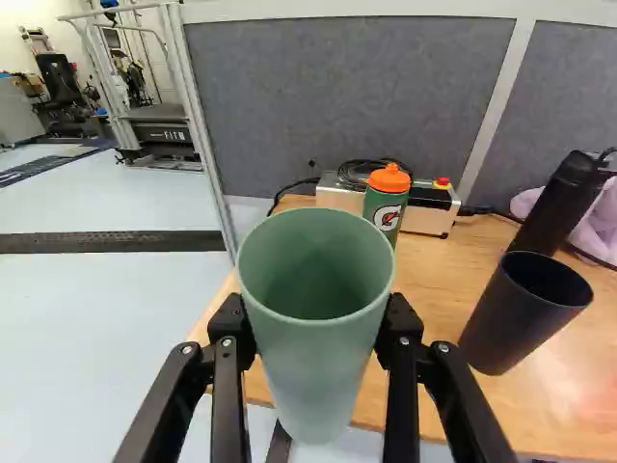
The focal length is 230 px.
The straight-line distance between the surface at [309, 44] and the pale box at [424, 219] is 53.0 centimetres.
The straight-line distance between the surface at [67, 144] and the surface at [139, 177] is 279.7 centimetres.
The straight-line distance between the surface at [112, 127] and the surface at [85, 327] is 260.5 centimetres.
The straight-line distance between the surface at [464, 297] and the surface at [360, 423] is 29.8 centimetres.
